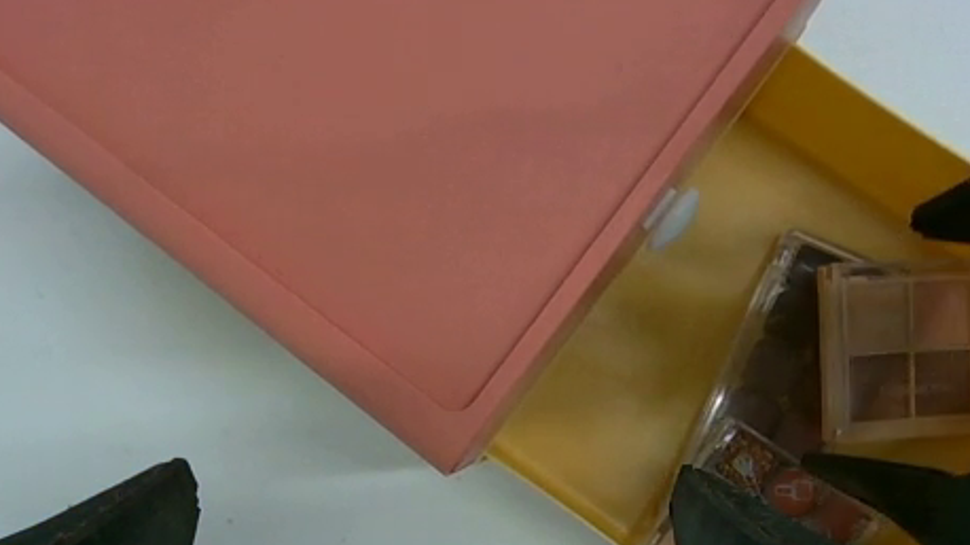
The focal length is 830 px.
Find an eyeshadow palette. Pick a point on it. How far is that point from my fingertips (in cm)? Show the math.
Where the fingertips would meet: pixel (431, 482), depth ≈ 14.9 cm
Eyeshadow palette: pixel (907, 329), depth ≈ 32.0 cm
Forward = object depth - fingertip depth = 32.0 - 14.9 = 17.1 cm
Right of the fingertips ≈ 17.6 cm
Down from the fingertips ≈ -3.7 cm
Straight-line distance = √(forward² + right² + down²) = √(17.1² + 17.6² + (-3.7)²) = 24.8 cm
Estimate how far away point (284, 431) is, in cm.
36.4
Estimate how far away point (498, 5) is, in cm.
21.7
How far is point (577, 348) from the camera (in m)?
0.347
